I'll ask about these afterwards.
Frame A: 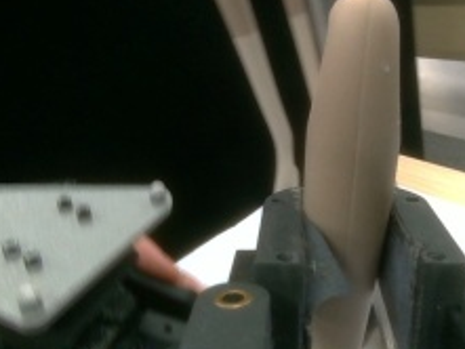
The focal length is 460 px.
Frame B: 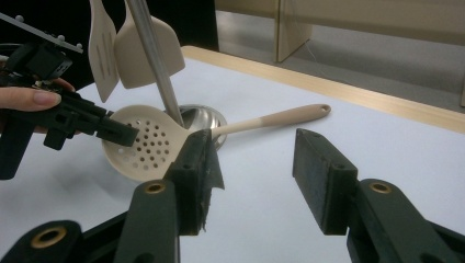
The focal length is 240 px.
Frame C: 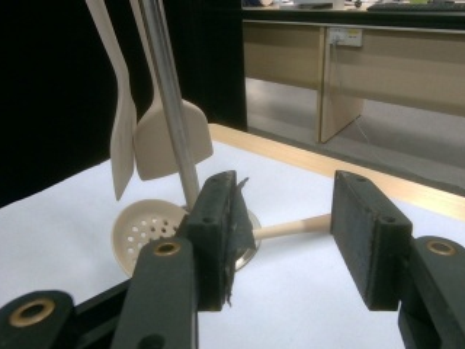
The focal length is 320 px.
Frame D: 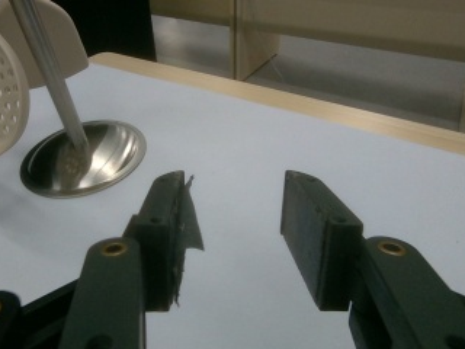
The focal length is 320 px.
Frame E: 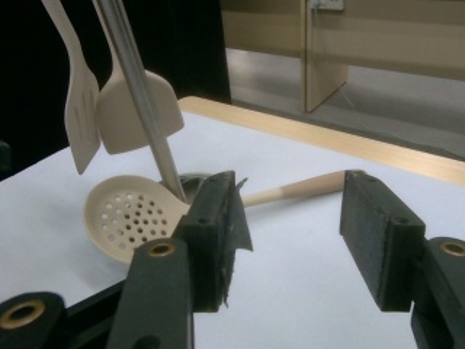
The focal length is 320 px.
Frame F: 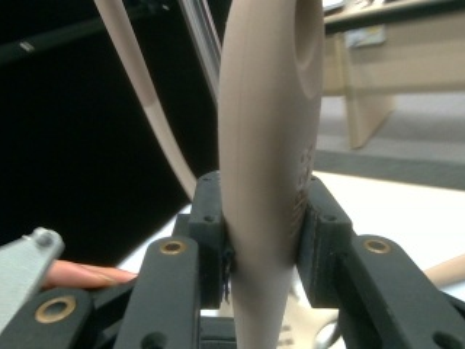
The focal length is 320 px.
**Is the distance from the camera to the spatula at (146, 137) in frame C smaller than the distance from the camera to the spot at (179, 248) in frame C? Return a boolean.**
false

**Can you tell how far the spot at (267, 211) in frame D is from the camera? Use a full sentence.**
As far as I can tell, the spot at (267, 211) in frame D is 304 millimetres from the camera.

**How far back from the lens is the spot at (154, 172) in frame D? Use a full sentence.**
The spot at (154, 172) in frame D is at a depth of 346 millimetres.

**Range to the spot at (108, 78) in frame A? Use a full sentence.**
The image puts the spot at (108, 78) in frame A at a depth of 1079 millimetres.

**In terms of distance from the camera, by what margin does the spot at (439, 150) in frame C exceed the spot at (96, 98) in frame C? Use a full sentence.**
The additional distance from the camera to the spot at (439, 150) in frame C, beyond the spot at (96, 98) in frame C, is 683 millimetres.

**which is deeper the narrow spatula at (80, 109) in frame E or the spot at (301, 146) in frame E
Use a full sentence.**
As for the narrow spatula at (80, 109) in frame E and the spot at (301, 146) in frame E, the farther away is the spot at (301, 146) in frame E.

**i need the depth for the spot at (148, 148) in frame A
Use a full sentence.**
The spot at (148, 148) in frame A is at a depth of 1121 millimetres.

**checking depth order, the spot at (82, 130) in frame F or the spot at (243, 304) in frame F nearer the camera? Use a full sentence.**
Out of the spot at (82, 130) in frame F and the spot at (243, 304) in frame F, closest to the camera is the spot at (243, 304) in frame F.

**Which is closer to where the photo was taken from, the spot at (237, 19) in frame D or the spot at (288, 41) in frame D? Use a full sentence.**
Of the spot at (237, 19) in frame D and the spot at (288, 41) in frame D, nearest the camera position is the spot at (237, 19) in frame D.

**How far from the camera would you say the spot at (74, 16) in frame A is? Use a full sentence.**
Along the camera's viewing axis, the spot at (74, 16) in frame A is 1060 millimetres out.

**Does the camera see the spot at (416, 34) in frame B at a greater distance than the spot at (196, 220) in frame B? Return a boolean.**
true

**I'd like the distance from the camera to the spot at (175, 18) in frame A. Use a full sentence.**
The camera sees the spot at (175, 18) in frame A at a depth of 1132 millimetres.

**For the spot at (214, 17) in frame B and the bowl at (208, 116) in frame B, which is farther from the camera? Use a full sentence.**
In terms of distance to the camera, between the spot at (214, 17) in frame B and the bowl at (208, 116) in frame B the larger belongs to the spot at (214, 17) in frame B.

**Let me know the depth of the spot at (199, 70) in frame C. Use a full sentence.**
The depth at the spot at (199, 70) in frame C is 1327 millimetres.

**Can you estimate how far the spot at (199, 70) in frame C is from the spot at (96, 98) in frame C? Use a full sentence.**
In the real scene, the spot at (96, 98) in frame C and the spot at (199, 70) in frame C are separated by 429 millimetres, point to point.

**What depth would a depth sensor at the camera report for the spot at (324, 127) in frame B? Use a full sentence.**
The range from the camera to the spot at (324, 127) in frame B is 364 millimetres.

